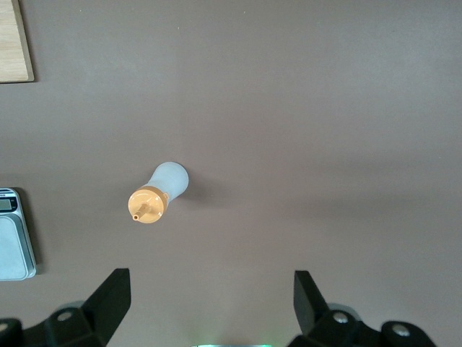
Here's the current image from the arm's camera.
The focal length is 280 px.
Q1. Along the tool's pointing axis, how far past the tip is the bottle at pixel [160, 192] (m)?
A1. 0.251 m in the pointing direction.

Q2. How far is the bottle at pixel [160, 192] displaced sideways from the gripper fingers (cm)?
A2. Looks like 9.3 cm to the left.

